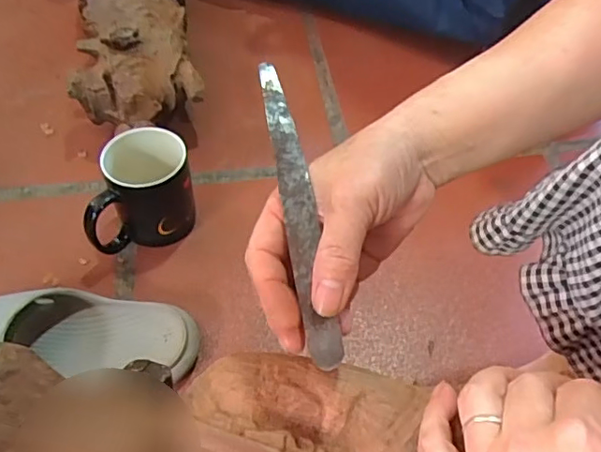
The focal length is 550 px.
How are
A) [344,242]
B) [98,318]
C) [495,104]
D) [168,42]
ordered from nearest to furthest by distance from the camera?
[344,242]
[495,104]
[98,318]
[168,42]

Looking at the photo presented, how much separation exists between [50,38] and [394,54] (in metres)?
0.480

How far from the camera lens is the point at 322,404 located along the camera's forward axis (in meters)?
0.305

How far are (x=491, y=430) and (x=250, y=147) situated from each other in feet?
1.607

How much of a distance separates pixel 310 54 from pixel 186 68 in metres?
0.207

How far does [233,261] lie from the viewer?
565 millimetres

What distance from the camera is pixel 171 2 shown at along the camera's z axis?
698mm

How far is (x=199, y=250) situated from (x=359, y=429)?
12.62 inches

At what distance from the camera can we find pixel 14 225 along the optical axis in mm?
588

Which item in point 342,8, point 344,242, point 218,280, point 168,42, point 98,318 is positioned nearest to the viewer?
point 344,242

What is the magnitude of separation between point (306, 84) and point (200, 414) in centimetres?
53.4

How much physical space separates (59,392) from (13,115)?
516 millimetres

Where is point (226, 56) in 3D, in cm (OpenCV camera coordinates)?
(-10.6, -24.1, 78.7)

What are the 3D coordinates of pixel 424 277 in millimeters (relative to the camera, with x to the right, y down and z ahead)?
(127, 52, 566)

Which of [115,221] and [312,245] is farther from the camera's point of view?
[115,221]

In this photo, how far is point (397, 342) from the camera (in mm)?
521

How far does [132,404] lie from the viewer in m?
0.304

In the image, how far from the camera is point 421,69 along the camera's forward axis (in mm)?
755

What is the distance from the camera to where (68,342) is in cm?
48.4

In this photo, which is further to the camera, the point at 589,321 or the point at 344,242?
the point at 589,321

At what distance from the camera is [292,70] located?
75.6 cm

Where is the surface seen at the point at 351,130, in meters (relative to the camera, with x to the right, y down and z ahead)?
(0.064, -0.119, 0.691)
